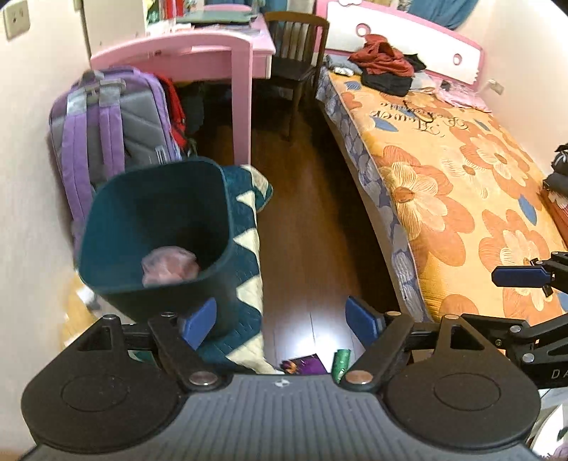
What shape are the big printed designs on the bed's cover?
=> Flower shapes
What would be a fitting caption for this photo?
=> A gripper hovers over a bedroom floor between a dark bin and a bed.
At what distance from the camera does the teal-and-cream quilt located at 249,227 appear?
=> About 69.1 cm from the camera.
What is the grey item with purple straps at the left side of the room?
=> It is a backpack.
